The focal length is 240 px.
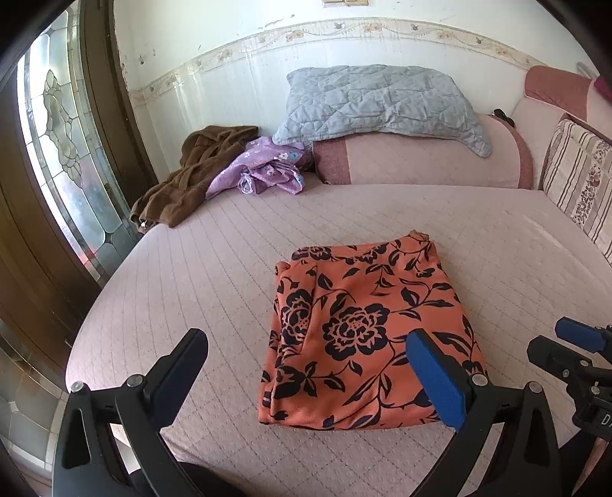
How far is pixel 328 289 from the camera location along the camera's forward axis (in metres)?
0.291

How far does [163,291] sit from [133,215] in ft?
1.621

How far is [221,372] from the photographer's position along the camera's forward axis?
0.266 metres

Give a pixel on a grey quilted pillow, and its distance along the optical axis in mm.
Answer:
(383, 103), 494 mm

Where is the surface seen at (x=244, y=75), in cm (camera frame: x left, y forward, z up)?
(25.0, 71.0, 76.7)

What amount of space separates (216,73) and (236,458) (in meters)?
1.183

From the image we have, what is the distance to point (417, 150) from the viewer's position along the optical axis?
0.575 m

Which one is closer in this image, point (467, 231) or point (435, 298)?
point (435, 298)

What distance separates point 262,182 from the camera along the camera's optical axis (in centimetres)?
63.0

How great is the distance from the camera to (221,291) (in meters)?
0.385

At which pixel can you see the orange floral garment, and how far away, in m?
(367, 329), 0.243 m

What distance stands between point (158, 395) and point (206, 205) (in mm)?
682

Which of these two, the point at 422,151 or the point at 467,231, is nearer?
the point at 467,231

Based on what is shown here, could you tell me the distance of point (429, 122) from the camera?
0.488m

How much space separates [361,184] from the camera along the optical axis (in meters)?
0.673

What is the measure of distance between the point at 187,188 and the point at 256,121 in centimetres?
46.0

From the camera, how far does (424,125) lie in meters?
0.494

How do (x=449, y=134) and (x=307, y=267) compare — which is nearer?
(x=307, y=267)

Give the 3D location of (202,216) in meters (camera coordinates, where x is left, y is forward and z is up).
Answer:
(0.294, 0.617, 0.133)

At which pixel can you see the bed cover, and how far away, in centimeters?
(191, 268), 45.3 centimeters

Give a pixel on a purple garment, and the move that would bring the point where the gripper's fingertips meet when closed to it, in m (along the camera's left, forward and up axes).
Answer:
(264, 168), offset (0.111, 0.471, 0.292)

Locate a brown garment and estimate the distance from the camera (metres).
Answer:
(191,176), 0.646 metres
